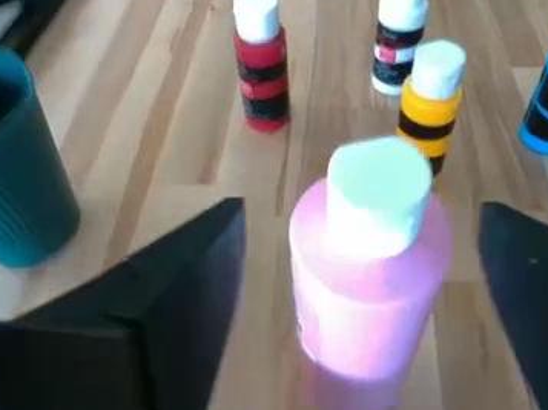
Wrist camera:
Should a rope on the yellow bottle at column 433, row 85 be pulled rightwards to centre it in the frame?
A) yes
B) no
B
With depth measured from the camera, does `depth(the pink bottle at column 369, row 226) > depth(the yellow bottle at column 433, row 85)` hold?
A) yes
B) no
B
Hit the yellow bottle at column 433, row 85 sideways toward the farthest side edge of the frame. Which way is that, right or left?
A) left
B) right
A
